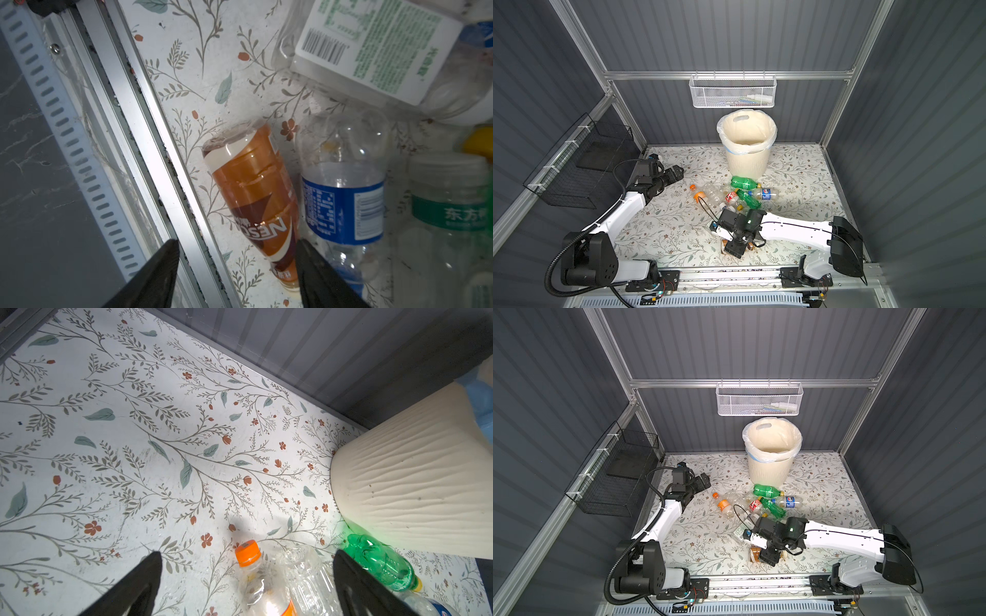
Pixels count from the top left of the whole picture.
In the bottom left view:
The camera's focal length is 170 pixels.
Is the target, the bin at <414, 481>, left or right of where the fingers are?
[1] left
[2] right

2

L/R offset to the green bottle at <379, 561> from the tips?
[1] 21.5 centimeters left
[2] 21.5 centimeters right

2

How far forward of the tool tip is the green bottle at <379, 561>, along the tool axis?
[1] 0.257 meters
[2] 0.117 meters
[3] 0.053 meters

2

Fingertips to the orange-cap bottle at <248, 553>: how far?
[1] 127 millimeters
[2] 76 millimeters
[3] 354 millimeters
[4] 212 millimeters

1

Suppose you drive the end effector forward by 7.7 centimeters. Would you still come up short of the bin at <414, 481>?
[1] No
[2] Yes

2

